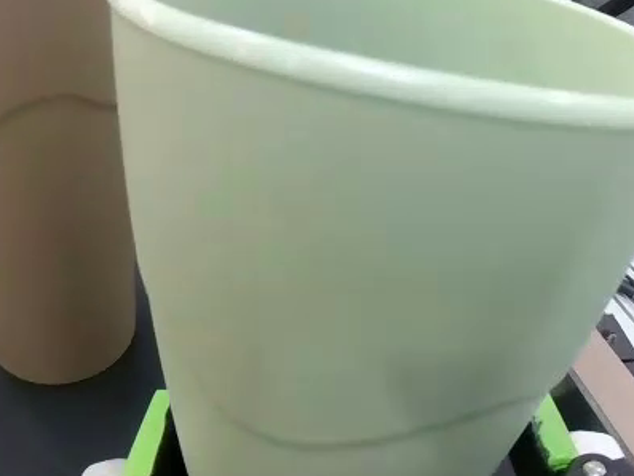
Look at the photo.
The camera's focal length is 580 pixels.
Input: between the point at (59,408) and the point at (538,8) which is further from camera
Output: The point at (59,408), it's more distant.
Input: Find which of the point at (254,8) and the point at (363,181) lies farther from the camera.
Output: The point at (254,8) is deeper.
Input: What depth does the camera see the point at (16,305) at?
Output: Around 6.8 inches.
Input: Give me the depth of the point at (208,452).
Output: Close to 3.7 inches.
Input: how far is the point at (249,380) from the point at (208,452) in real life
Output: I get 1.1 inches.
